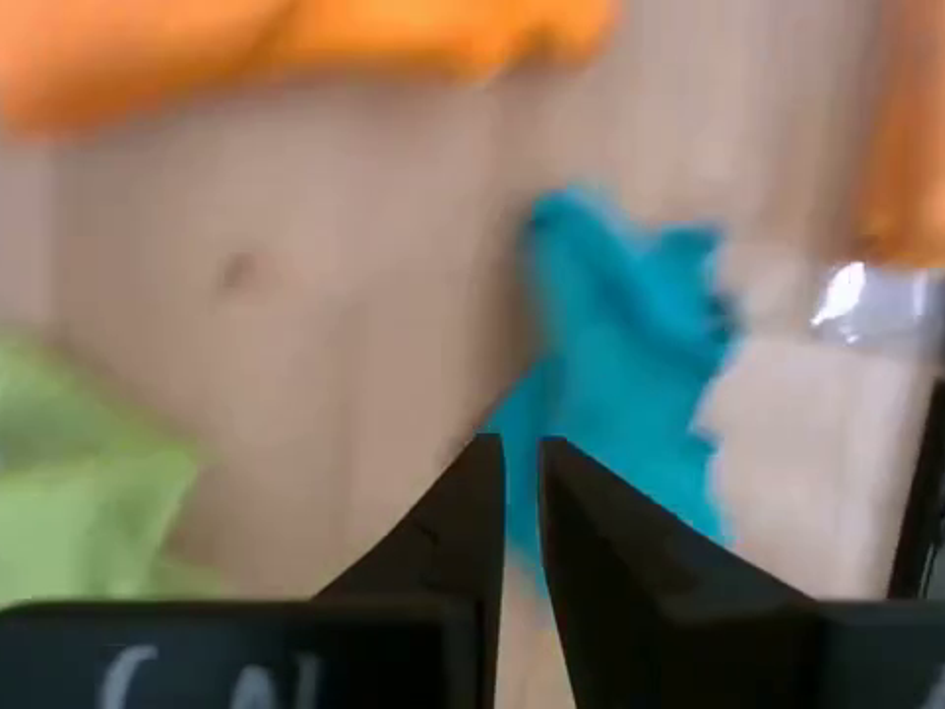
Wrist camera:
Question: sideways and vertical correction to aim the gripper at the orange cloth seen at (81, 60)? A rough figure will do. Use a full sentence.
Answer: You point straight at the orange cloth seen at (81, 60) after moving 0.11 meters to the left and 0.07 meters up.

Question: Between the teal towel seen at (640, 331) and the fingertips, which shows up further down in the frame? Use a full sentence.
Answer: The fingertips are further down in the frame.

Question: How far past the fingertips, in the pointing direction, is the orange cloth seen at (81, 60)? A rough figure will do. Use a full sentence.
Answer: The fingertips would come level with the orange cloth seen at (81, 60) after a forward move of 0.09 meters.

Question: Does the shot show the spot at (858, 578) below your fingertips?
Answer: Yes.

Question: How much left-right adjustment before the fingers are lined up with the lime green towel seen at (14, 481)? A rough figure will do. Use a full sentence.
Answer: The lateral move that lines the hand up with the lime green towel seen at (14, 481) is 0.12 meters to the left.

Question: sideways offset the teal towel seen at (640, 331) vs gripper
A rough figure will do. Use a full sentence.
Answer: Measured sideways from the fingers, the position of the teal towel seen at (640, 331) is 0.05 meters to the right.

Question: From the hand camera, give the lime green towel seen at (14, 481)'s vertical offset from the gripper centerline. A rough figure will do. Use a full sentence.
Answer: In the eye-in-hand camera, the up/down gap between the gripper's aim and the lime green towel seen at (14, 481) is 0.02 meters down.

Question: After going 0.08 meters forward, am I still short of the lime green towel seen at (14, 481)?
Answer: No

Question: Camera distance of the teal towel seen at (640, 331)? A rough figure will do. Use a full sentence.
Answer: From the viewpoint of this photo, the teal towel seen at (640, 331) is 0.25 meters away.

